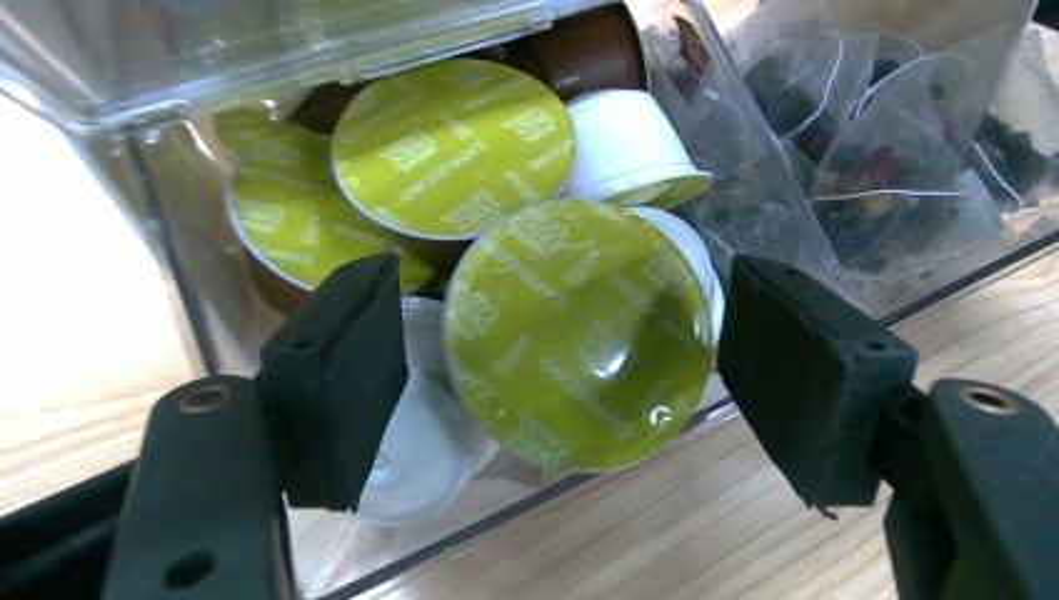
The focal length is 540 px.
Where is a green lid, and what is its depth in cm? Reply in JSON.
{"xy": [578, 346], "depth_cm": 10.2}
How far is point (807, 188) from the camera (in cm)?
16.2
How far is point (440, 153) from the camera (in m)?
0.114
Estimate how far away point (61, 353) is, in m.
0.213
